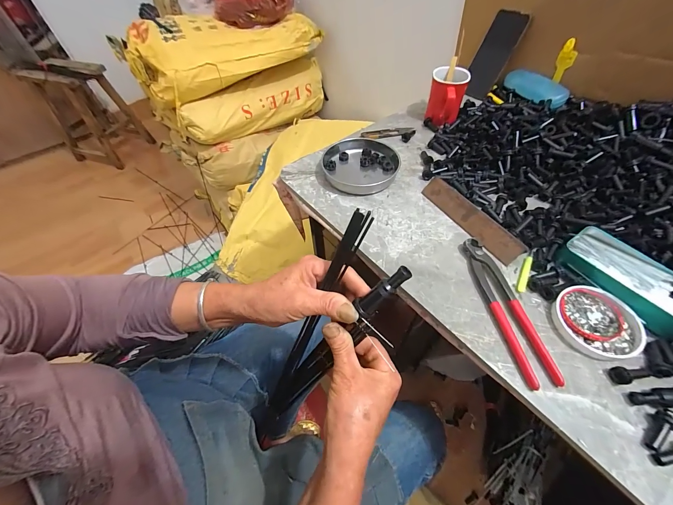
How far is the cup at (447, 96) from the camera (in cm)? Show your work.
Edges: (447, 66), (435, 126)
Real size ~ 12.9 cm
Size in pixels = sqrt((447 - 435)**2 + (126 - 66)**2) = 61 px
Focal length ~ 290 px
Distance from the camera = focal length * real size / size in pixels = 290 * 12.9 / 61 = 61.3 cm
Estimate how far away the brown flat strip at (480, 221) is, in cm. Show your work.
Edges: (427, 183), (517, 257)
Real size ~ 18.1 cm
Size in pixels = sqrt((517 - 427)**2 + (257 - 183)**2) = 117 px
Distance from the camera = focal length * real size / size in pixels = 290 * 18.1 / 117 = 44.9 cm
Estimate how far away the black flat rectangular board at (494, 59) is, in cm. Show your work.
Edges: (517, 11), (472, 97)
Real size ~ 23.4 cm
Size in pixels = sqrt((517 - 472)**2 + (97 - 11)**2) = 97 px
Distance from the camera = focal length * real size / size in pixels = 290 * 23.4 / 97 = 70.0 cm
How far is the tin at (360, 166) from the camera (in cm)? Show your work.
Edges: (321, 165), (400, 165)
Real size ~ 14.7 cm
Size in pixels = 400 - 321 = 79 px
Distance from the camera = focal length * real size / size in pixels = 290 * 14.7 / 79 = 54.0 cm
